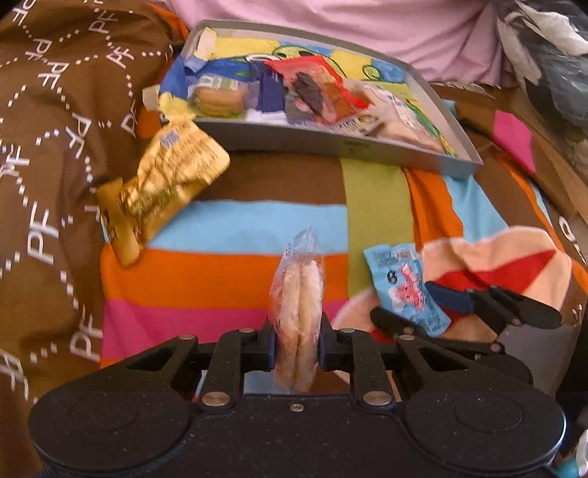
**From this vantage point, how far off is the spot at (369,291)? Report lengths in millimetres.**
224 millimetres

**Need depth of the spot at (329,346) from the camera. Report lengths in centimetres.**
10.0 centimetres

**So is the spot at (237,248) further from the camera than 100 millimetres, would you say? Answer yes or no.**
yes

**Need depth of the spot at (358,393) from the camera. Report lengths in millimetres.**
61 millimetres

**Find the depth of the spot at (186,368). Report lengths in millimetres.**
77 millimetres

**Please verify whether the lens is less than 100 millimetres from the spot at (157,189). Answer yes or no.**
no

